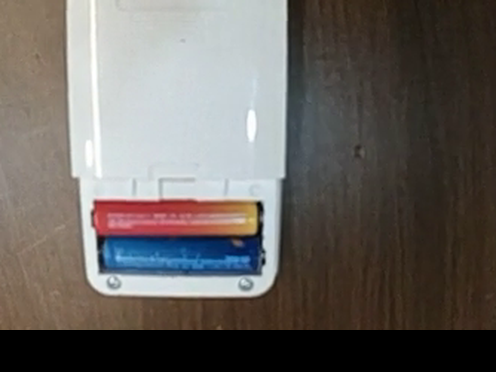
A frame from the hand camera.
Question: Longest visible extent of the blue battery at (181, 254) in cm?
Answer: 4.4 centimetres

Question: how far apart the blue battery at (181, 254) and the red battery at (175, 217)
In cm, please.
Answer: 1.0 centimetres

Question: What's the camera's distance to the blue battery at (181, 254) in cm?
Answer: 12.8 centimetres

